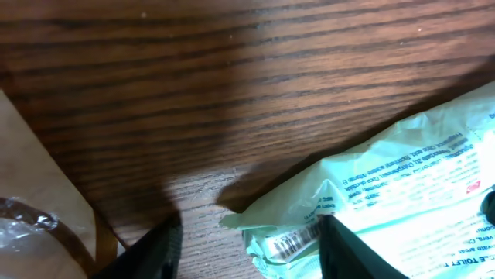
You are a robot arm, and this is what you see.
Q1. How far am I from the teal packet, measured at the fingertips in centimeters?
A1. 5.9 cm

